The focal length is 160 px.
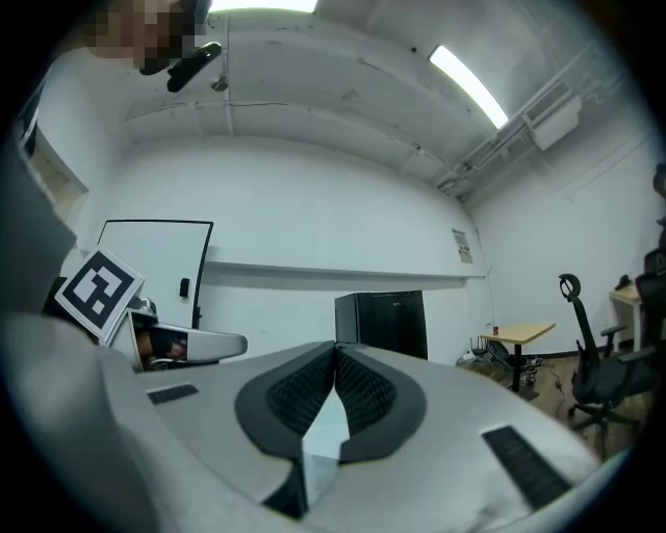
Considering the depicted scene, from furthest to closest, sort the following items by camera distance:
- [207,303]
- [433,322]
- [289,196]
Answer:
[433,322] > [289,196] > [207,303]

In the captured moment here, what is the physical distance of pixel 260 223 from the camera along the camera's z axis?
1.183 meters

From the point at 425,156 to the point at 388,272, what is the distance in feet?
5.537

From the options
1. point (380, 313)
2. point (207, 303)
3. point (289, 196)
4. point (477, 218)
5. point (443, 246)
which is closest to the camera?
point (380, 313)

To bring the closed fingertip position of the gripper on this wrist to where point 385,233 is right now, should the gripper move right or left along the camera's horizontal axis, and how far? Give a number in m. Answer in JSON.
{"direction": "right", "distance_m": 0.546}

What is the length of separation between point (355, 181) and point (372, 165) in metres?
0.545

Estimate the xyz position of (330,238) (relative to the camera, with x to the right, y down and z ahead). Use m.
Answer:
(-0.027, -0.216, 1.337)

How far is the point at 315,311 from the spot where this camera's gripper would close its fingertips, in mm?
1213

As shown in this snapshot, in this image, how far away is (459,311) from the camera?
72.31 inches

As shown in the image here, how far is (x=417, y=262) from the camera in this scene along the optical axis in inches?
62.79

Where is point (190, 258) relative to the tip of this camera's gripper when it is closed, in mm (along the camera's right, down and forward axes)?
(-903, -87, 694)

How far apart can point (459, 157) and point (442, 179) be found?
1.693ft

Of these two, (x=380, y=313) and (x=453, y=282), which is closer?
(x=380, y=313)

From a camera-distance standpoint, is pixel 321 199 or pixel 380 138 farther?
pixel 380 138

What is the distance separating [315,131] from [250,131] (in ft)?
2.637

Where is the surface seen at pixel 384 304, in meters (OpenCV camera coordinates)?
(0.246, 0.196, 0.725)

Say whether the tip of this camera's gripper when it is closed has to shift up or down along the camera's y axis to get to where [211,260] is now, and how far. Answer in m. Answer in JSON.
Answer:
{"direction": "up", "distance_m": 0.076}

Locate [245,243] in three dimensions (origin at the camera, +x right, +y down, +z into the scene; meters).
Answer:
(-0.672, -0.159, 1.097)

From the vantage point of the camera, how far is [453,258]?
6.152 ft

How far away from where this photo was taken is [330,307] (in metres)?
1.312

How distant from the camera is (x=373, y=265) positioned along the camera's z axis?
4.563 feet

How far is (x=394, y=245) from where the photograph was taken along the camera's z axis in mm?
1560

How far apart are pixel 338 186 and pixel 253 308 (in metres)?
1.423

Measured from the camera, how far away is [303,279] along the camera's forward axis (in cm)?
131.3

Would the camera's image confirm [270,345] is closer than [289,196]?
Yes

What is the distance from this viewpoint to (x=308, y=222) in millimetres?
1322

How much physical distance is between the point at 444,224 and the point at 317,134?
2170mm
